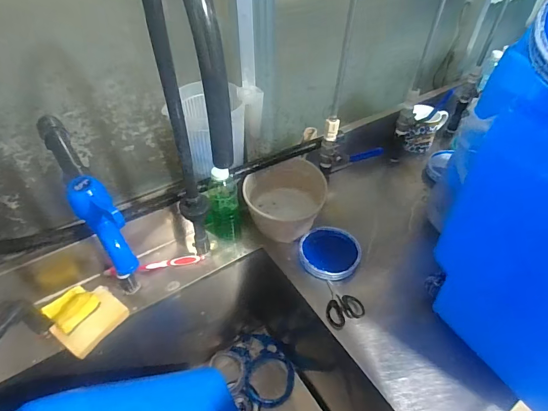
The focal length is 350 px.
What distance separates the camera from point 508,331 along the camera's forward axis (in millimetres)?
479

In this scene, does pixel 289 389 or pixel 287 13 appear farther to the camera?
pixel 287 13

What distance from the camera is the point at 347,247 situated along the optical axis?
73.4cm

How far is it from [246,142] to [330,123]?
0.732 ft

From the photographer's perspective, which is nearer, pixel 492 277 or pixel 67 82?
pixel 492 277

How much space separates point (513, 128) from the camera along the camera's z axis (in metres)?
0.407

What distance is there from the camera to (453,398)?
0.538m

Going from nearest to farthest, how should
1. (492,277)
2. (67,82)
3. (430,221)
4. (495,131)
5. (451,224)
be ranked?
(495,131)
(492,277)
(451,224)
(67,82)
(430,221)

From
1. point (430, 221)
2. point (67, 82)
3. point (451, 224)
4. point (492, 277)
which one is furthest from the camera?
point (430, 221)

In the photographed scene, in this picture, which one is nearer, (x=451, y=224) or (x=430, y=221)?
(x=451, y=224)

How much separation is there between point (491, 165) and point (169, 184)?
25.92 inches

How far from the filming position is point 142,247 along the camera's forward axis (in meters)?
0.729

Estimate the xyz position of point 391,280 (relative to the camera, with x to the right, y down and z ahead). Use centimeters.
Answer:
(28.9, 18.4, 85.7)

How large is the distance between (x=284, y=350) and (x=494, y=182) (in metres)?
0.700

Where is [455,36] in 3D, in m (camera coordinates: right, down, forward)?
(0.526, -0.488, 1.025)

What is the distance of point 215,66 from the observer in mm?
284

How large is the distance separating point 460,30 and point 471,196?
0.763 meters

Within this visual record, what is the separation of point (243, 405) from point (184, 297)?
1.000ft

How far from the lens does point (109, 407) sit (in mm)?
506

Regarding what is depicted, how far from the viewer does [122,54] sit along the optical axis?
63.5cm

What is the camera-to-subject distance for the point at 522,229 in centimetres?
41.7

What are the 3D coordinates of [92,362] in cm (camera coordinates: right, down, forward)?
(-36.3, 31.5, 71.4)

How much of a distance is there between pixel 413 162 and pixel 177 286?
71.6 centimetres
